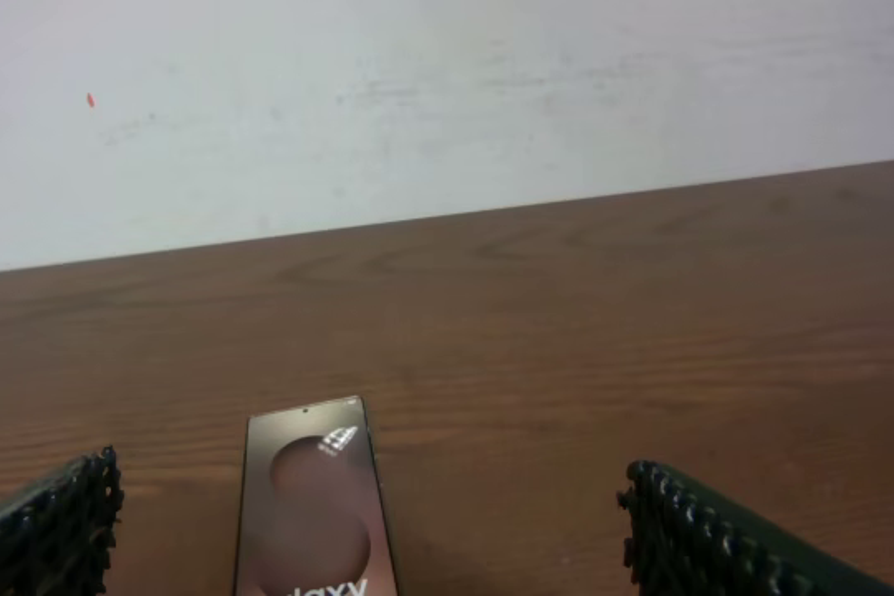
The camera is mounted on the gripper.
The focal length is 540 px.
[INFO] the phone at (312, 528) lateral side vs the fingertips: left
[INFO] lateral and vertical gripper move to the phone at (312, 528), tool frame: left 3.8 cm, down 16.0 cm
